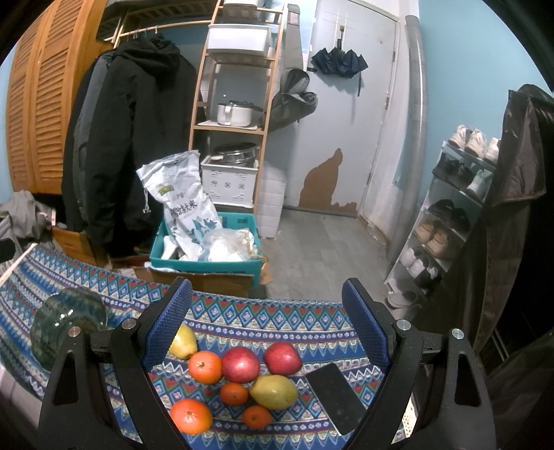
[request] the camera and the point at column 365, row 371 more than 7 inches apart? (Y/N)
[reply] Y
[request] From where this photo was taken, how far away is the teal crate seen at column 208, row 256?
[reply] about 25.1 inches
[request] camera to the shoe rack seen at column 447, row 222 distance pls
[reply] about 28.3 inches
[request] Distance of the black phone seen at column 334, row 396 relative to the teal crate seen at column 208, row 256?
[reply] about 20.3 inches
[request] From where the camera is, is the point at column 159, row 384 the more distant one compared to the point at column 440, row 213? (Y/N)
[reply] N
